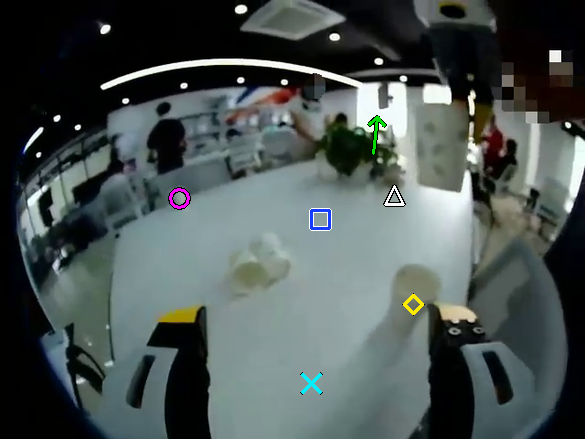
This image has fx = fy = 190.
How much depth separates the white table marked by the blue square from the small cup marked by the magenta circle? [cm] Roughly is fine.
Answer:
14
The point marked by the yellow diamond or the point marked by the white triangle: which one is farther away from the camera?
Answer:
point marked by the white triangle
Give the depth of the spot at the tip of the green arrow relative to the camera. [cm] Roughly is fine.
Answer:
502
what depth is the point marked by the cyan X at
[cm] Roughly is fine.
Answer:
20
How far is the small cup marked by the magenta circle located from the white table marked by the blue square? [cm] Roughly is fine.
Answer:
66
